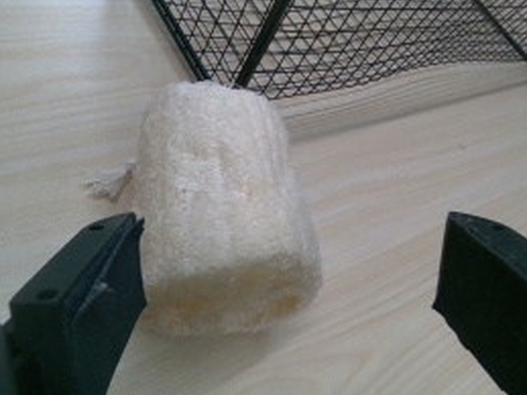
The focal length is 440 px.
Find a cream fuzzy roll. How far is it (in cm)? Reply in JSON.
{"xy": [228, 247], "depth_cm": 12.3}
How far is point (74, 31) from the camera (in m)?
0.223
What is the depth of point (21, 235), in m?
0.165
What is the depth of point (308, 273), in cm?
13.8
